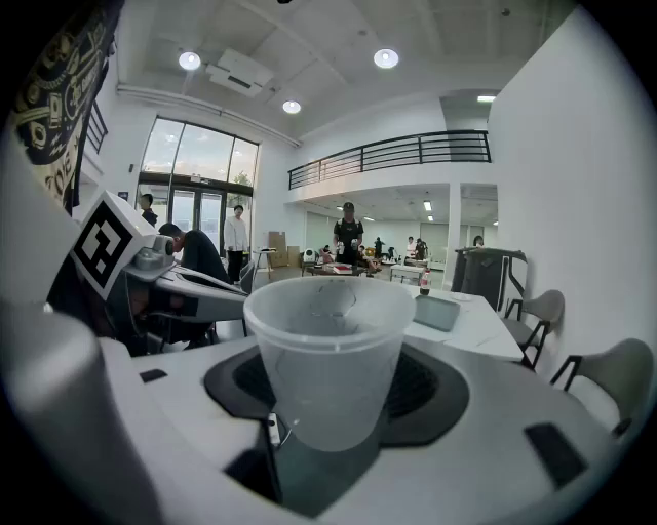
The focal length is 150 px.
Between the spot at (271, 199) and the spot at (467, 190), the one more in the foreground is the spot at (467, 190).
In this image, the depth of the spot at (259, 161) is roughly 4.52 meters.
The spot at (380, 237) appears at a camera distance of 6.56 meters.
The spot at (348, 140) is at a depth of 3.93 meters.
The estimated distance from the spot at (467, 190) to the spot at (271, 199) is 5.80 meters.
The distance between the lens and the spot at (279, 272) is 4.72 meters.
